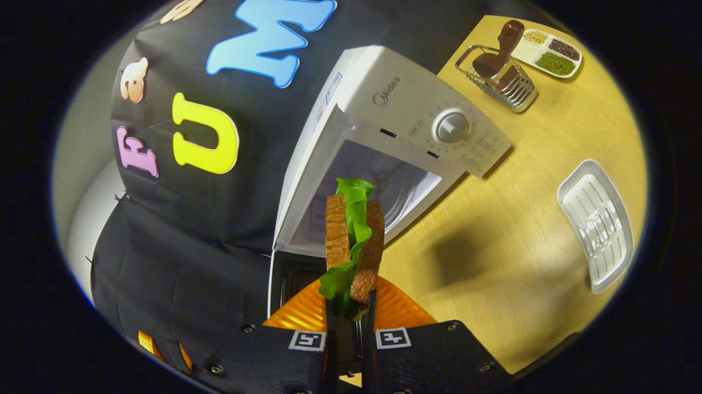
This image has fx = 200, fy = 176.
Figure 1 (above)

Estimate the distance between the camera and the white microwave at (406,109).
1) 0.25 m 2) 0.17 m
2
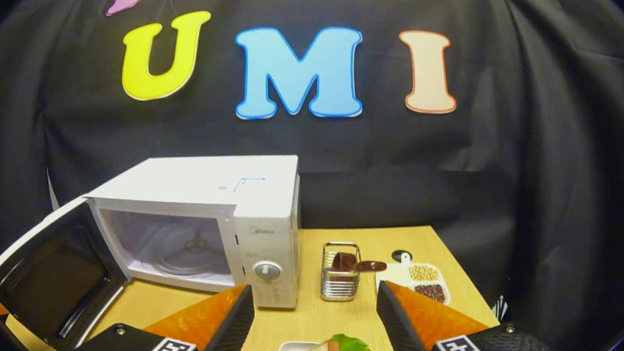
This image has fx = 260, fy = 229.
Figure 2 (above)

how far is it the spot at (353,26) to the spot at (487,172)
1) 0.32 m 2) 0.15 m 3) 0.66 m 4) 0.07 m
3
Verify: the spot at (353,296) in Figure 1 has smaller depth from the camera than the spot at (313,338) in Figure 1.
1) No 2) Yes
1
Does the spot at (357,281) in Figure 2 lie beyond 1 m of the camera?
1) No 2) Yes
1
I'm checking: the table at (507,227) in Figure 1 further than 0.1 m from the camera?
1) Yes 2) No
1
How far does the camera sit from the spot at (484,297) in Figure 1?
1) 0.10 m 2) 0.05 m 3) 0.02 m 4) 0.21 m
4
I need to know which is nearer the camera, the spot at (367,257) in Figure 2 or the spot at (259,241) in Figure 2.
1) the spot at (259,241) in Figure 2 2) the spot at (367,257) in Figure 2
1
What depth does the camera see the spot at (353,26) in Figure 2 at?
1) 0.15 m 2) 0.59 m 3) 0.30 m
2
